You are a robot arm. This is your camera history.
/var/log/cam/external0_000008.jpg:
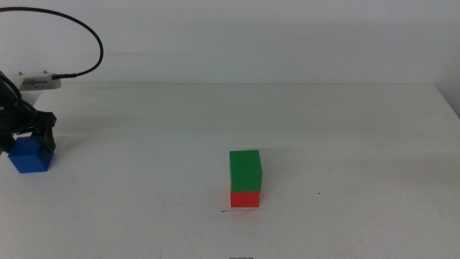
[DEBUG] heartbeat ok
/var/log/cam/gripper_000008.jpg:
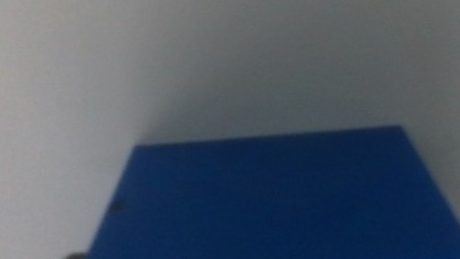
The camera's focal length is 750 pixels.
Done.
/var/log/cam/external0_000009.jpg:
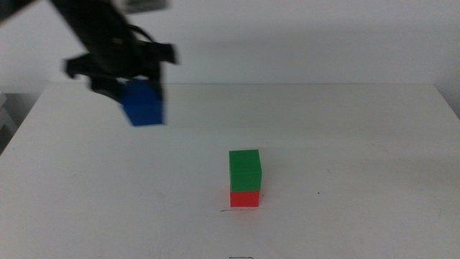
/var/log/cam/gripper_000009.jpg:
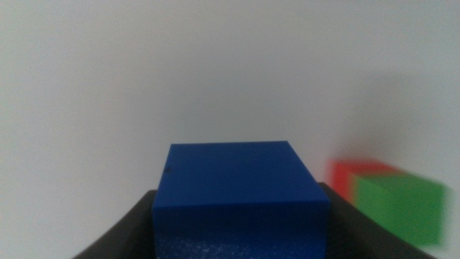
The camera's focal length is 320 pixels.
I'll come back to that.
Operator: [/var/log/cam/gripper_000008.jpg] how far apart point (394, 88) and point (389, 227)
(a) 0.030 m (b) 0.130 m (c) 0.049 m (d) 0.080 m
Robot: c
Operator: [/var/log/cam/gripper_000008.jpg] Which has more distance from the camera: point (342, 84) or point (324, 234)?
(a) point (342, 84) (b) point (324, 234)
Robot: a
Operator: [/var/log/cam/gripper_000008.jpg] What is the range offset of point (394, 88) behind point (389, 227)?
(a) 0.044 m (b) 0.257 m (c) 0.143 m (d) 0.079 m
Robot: a
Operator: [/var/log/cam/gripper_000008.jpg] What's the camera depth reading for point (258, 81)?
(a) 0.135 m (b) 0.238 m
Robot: a
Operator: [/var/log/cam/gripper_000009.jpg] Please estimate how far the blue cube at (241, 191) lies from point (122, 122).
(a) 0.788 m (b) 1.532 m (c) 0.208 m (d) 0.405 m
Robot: c
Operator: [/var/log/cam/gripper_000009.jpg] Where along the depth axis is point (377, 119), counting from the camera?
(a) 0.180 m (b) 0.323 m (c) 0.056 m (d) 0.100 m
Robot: b
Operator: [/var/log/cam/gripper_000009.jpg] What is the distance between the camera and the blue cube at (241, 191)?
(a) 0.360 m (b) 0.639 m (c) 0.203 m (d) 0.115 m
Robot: d
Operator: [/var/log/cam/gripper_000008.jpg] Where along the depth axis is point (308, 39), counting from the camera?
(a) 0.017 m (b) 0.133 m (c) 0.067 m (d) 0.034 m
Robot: b
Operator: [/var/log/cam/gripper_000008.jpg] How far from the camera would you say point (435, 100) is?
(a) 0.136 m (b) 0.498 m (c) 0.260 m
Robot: a
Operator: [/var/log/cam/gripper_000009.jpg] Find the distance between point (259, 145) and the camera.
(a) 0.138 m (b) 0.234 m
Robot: b
